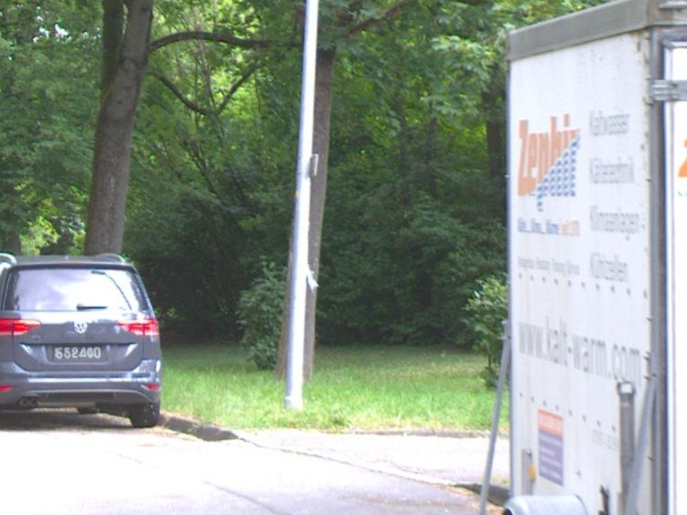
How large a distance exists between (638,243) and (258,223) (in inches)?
2070

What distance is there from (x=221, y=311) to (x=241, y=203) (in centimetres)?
303

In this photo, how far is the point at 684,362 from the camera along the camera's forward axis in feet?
31.4

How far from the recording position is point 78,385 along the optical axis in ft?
92.1

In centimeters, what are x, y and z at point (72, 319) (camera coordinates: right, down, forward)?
(-248, 56, 2805)

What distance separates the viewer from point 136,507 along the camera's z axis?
18133mm

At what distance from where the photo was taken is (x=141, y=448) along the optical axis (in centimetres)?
2395

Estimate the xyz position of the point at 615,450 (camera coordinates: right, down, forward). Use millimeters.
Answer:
(930, 658, 10535)

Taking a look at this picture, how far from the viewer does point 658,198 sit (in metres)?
9.84

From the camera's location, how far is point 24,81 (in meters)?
54.1

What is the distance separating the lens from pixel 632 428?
1029cm

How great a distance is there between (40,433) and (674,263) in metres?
16.5

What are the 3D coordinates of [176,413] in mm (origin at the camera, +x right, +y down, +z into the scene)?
(-1562, 1449, 28672)

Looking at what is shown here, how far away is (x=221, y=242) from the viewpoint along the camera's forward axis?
6192 centimetres

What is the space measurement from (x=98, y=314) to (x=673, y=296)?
18674 mm

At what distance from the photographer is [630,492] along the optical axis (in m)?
10.3

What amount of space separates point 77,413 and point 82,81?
25549mm
